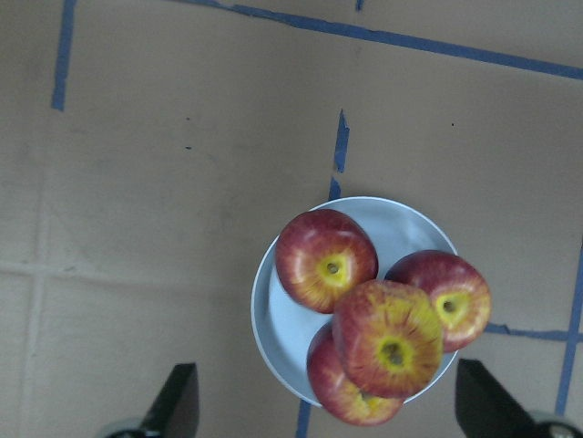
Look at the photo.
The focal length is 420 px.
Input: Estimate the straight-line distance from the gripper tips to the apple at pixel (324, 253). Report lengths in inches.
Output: Around 5.2 in
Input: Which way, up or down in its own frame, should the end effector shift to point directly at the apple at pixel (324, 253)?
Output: Up
